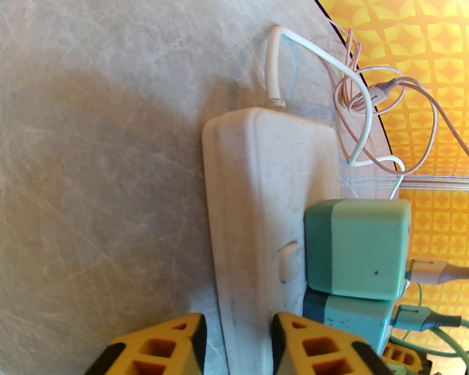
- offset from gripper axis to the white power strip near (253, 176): right by 0.5 inches, then up by 2.0 inches
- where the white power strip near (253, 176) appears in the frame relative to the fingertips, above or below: above
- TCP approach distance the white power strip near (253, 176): 0.5 inches
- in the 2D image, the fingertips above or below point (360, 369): above
